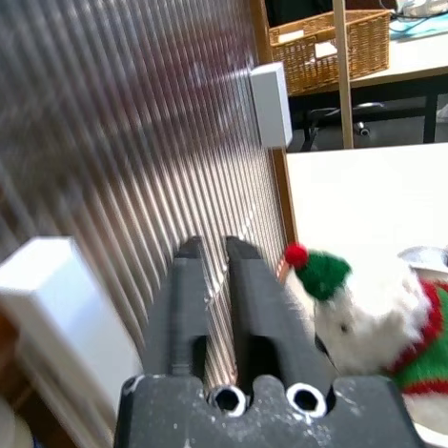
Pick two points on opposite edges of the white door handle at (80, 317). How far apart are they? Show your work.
True size: about 2.7 cm
Opposite edges: (39, 353), (107, 295)
Size in the image = sqrt((107 - 39)^2 + (353 - 295)^2) = 89 px
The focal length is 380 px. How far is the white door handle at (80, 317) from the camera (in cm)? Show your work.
Distance = focal length * true size / size in the image = 380 * 2.7 / 89 = 11.5 cm
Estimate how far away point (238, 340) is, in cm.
8.0
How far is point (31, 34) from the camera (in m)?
0.12
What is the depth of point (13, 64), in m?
0.12
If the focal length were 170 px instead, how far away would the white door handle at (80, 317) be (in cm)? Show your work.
Distance = focal length * true size / size in the image = 170 * 2.7 / 89 = 5.2 cm
